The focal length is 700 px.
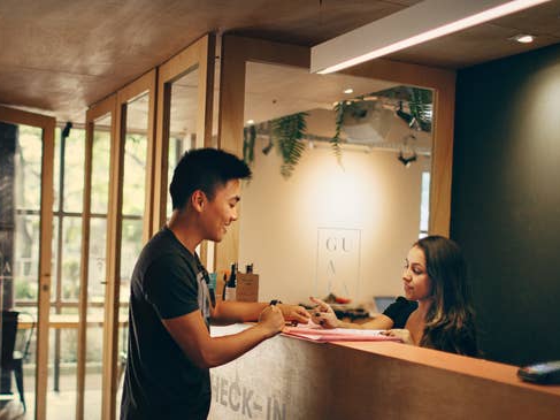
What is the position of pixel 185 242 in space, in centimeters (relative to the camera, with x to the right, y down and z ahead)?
(-29, 10, 215)

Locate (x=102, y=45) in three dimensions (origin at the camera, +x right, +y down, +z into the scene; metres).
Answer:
(-0.98, -0.91, 3.82)

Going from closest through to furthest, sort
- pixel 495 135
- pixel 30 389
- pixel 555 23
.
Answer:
pixel 555 23, pixel 495 135, pixel 30 389

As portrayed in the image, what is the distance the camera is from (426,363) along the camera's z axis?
6.42 ft

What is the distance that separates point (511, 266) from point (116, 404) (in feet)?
9.51

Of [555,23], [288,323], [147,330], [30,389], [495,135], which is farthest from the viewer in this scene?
[30,389]

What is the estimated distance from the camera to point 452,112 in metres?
4.30

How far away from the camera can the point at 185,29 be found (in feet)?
11.2

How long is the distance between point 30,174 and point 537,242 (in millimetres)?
4200

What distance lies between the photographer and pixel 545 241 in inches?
149

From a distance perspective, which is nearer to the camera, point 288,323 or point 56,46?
point 288,323

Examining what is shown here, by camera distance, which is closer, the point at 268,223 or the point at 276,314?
the point at 276,314

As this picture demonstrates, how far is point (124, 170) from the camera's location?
503cm

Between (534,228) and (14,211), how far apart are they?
4193 millimetres

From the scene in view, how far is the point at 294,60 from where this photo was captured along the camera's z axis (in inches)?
146

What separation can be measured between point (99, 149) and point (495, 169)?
324cm

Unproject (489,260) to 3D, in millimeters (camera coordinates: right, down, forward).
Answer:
(1193, 289, 4055)

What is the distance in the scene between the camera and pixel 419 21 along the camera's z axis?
2.13m

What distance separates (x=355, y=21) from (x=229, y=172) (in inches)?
56.6

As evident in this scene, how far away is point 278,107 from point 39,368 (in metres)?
3.43

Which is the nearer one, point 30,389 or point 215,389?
point 215,389

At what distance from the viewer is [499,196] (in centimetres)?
404

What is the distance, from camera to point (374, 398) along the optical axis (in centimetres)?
212
